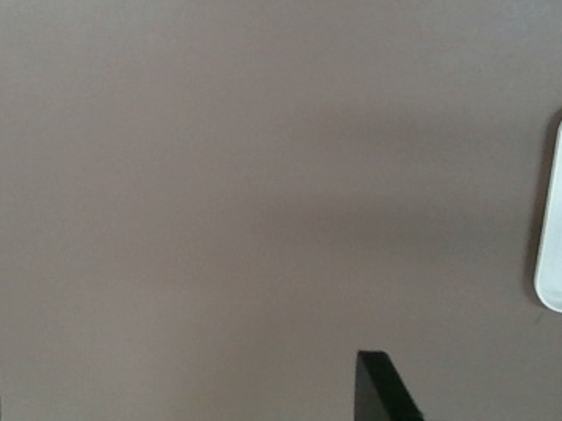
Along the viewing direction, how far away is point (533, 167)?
About 63.3 centimeters.
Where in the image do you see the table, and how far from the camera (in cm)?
(177, 381), 66.9 centimeters
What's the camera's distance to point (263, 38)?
It's roughly 57.4 centimeters from the lens.
